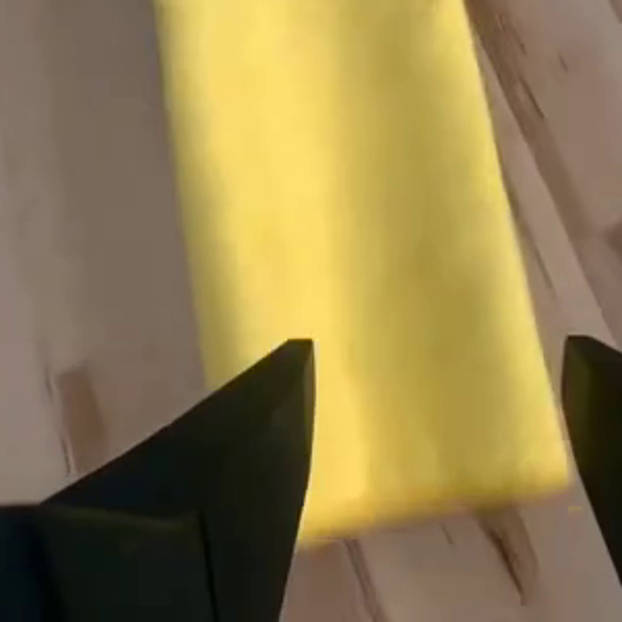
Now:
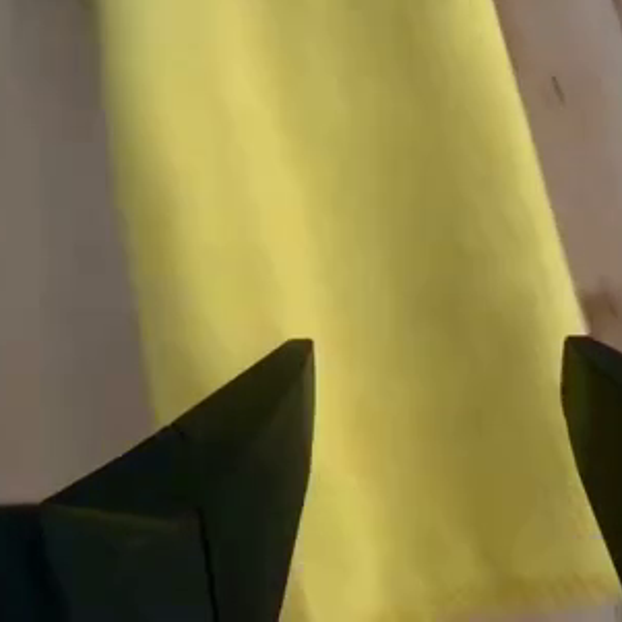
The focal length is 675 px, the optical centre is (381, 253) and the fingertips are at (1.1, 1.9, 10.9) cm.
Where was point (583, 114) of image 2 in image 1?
[587, 78]
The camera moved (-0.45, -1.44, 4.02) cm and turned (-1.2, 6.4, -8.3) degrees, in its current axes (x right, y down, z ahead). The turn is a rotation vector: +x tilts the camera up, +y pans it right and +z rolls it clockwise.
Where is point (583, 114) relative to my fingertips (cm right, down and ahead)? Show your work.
Match in image 1: (587, 78)
Lens distortion: small
Without the rotation = (587, 78) rotated by (1.2, -6.4, 8.3) degrees = (531, 94)
Disparity in x = 531 - 583 = -52 px
Pixels from centre = 531 - 381 = 150 px
Depth = (focal length * move right - pixels from centre * move ahead) / disparity = (675 * (-0.45) - 150 * 4.02) / (-52) = (-303.75 - 603) / (-52) = -906.75 / (-52) = 17.4 cm
Right of the camera = (x - centre x) * depth / focal length = (583 - 381) * 17.4 / 675 = 5.2 cm
Down from the camera = (y - centre y) * depth / focal length = (114 - 253) * 17.4 / 675 = -3.6 cm
Offset = (right, down, depth) - fingertips = (5.2, -3.6, 17.4) - (1.1, 1.9, 10.9) = (4.1, -5.5, 6.5) cm
Between the fingers? no
